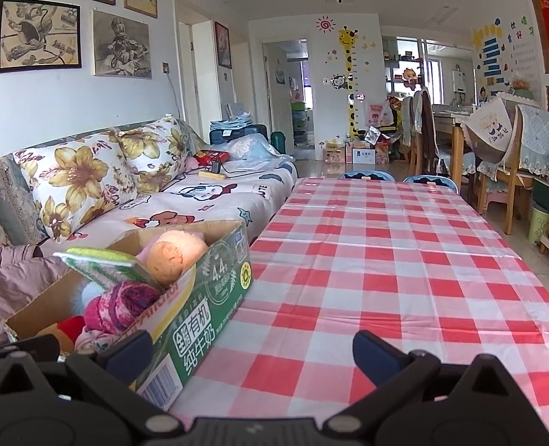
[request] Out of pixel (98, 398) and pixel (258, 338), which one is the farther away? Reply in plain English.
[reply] I think pixel (258, 338).
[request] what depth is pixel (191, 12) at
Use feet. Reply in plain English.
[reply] About 7.7 ft from the camera.
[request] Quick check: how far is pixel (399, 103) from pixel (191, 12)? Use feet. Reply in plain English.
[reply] roughly 9.1 ft
